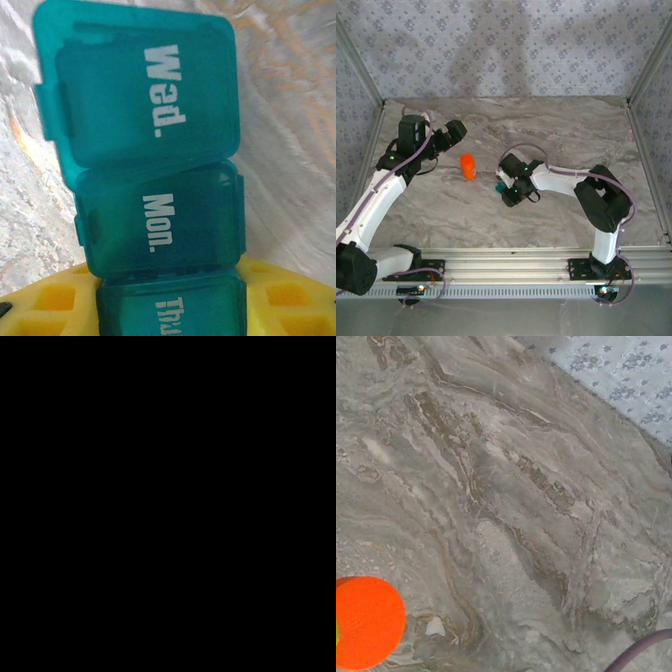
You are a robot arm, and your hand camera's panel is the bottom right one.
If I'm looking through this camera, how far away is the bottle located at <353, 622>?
8.1 inches
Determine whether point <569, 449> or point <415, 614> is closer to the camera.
Point <415, 614>
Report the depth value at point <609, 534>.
23.4 inches
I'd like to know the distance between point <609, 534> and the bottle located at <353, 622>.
18.4 inches
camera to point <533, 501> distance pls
19.3 inches
